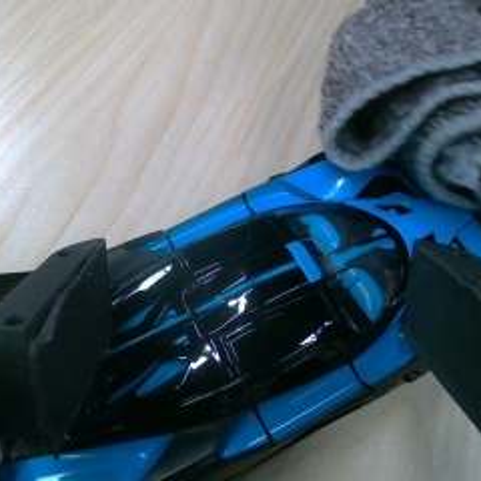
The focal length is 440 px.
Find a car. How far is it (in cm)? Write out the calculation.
Location: (259, 345)
Endpoints: (184, 222), (284, 443)
Span in the image = √((284 - 184)² + (443 - 222)²) = 243 px
Real span ≈ 5.6 cm
Depth = focal length · real span / span in the image = 440 · 5.6 / 243 = 10.1 cm
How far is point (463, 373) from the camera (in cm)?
7.6
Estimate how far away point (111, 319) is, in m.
0.089
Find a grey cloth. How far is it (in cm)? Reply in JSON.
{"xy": [453, 103], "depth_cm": 11.0}
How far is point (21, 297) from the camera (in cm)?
7.0
